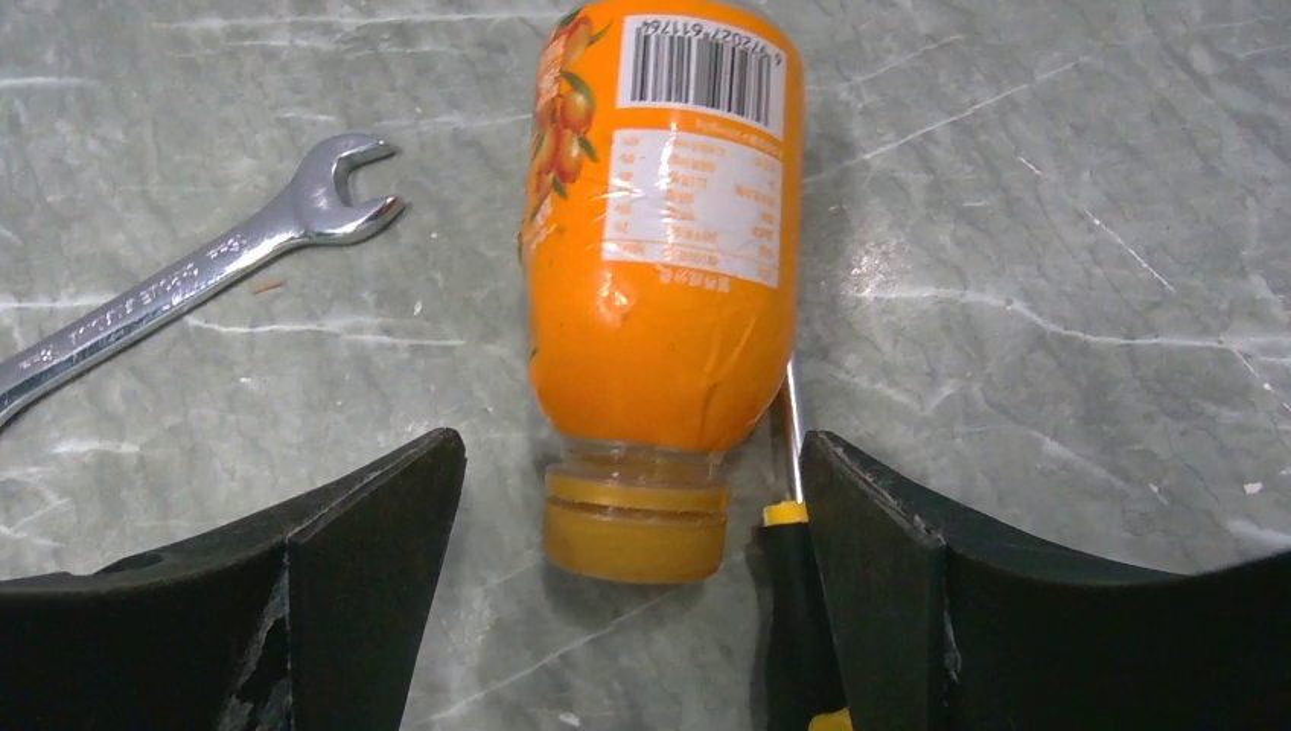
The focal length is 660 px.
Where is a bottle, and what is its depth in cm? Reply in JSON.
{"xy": [656, 236], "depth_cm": 12.0}
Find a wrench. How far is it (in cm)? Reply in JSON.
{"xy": [311, 213], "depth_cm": 19.2}
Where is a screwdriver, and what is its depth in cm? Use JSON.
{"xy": [804, 684], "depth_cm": 13.4}
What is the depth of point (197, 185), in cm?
20.4
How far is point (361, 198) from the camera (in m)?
0.197
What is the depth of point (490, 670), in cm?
16.3
